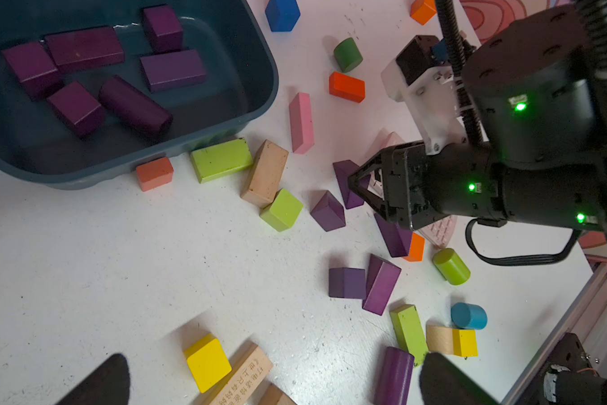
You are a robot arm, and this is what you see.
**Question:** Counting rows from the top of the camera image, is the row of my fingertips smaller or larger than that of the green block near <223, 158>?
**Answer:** Larger

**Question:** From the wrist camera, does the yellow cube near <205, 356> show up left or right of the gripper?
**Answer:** Left

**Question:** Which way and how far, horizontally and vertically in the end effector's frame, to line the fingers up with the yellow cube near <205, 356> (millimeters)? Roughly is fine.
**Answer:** Left by 57 millimetres, down by 132 millimetres

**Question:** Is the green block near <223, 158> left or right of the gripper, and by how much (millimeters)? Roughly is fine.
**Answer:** Left by 51 millimetres

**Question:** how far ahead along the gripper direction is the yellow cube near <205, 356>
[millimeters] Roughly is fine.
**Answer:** About 106 millimetres

